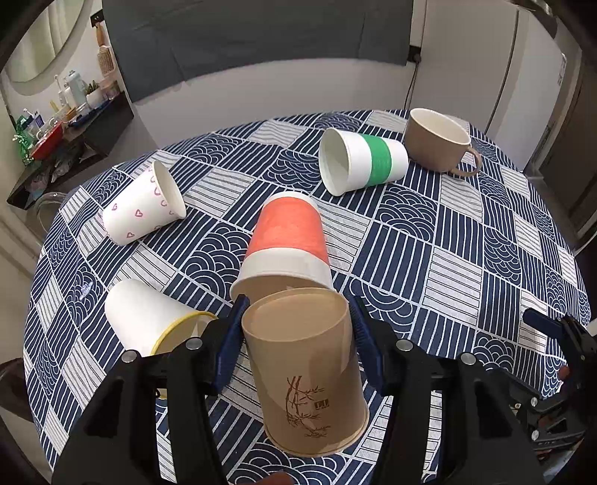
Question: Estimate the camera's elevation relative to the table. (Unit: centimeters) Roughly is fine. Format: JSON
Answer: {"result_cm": 19}

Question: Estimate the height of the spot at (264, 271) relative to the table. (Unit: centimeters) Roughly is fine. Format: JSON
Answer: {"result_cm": 7}

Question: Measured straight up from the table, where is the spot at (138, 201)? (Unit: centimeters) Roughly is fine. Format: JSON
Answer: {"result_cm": 6}

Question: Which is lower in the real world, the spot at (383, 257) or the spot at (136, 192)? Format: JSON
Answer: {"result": "spot at (383, 257)"}

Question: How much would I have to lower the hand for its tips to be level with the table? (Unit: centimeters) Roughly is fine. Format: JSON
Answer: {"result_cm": 6}

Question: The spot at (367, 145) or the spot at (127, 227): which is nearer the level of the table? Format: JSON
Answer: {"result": "spot at (127, 227)"}

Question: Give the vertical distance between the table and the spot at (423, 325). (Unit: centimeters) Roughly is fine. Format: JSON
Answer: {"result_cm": 0}

